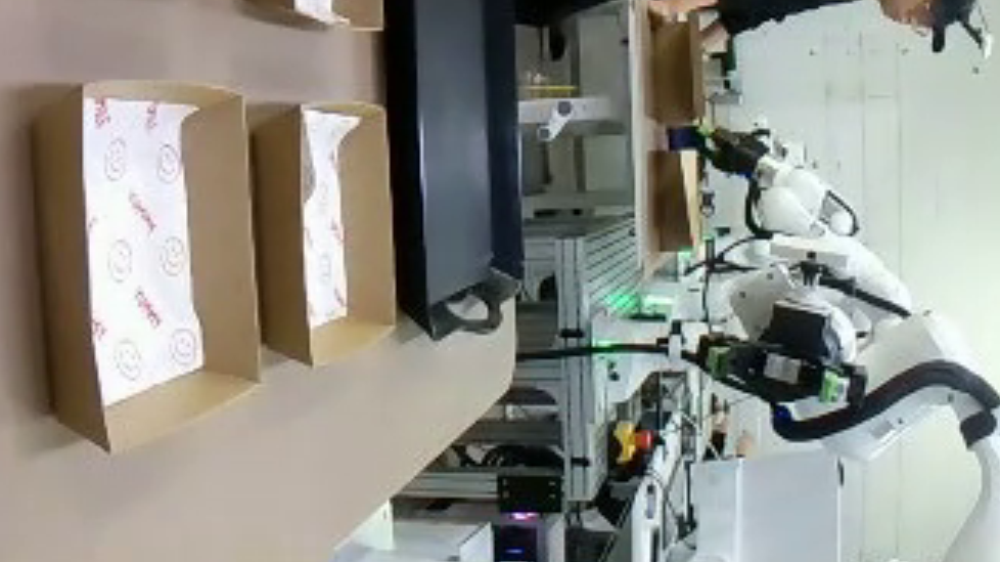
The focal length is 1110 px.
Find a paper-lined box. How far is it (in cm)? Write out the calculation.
Pixel: (139, 161)
Opposite edges: (138, 84), (157, 434)
Apparent span = sqrt((157 - 138)**2 + (434 - 84)**2) = 351 px
Real span ~ 15.4 cm
Depth = focal length * real span / apparent span = 1110 * 15.4 / 351 = 48.7 cm
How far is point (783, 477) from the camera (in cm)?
276.4
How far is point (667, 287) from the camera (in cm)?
298.2
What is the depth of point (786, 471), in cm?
277.0
